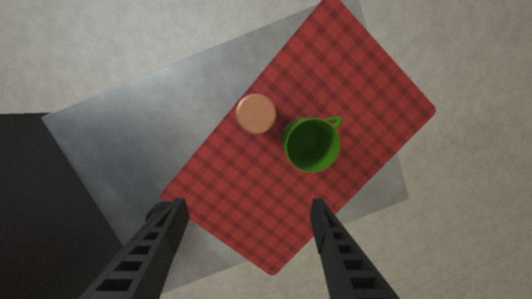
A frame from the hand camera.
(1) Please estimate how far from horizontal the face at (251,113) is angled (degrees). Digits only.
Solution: 0
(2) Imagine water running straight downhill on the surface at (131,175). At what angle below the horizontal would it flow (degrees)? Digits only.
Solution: 0
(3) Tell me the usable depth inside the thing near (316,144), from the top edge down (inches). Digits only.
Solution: 4.2
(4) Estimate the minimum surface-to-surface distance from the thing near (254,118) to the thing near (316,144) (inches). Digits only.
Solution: 1.3
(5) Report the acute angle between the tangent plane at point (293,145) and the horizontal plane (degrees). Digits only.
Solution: 0
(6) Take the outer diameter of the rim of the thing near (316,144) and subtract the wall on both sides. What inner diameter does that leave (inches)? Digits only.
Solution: 3.7
